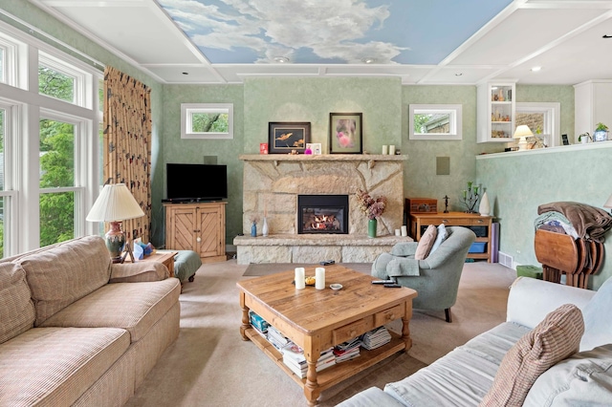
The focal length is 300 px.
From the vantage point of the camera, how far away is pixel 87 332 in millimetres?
1715

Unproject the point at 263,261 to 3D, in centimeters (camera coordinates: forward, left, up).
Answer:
(463, 65, -88)

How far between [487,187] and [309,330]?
458cm

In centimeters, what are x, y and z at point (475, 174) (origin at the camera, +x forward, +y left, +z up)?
(540, -301, 52)

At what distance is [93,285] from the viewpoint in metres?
2.24

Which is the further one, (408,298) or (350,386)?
(408,298)

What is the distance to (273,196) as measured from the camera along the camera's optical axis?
4.92 metres

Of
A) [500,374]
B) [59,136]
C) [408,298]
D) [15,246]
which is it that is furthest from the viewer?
[59,136]

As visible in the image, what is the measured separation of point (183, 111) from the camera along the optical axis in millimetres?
5336

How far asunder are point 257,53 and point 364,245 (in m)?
3.05

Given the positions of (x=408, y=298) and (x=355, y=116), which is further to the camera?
(x=355, y=116)

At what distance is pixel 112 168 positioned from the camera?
3674 mm

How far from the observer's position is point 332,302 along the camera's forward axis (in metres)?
2.11

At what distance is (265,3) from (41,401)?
10.4 feet

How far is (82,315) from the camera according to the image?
6.20 ft

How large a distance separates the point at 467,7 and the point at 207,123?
4.19 meters

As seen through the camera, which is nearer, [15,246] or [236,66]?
[15,246]

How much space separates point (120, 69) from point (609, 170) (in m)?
5.71

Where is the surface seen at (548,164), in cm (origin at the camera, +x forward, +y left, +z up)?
(371, -296, 47)

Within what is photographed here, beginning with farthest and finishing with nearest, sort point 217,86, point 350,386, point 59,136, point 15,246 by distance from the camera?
point 217,86, point 59,136, point 15,246, point 350,386

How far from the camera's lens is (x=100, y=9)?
9.51 ft

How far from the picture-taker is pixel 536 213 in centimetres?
389

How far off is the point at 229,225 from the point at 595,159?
16.4 ft
